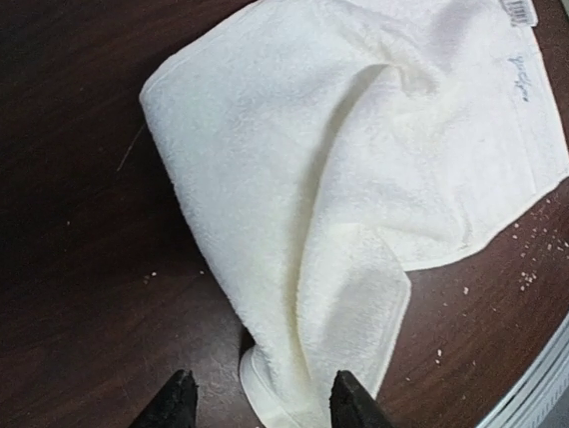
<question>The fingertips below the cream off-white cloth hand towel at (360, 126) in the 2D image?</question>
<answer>yes</answer>
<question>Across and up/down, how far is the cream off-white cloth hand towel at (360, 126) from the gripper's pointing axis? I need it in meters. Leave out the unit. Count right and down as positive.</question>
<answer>(0.052, -0.059)</answer>
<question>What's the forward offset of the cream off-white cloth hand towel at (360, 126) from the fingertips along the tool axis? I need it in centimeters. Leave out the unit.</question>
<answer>11.2</answer>
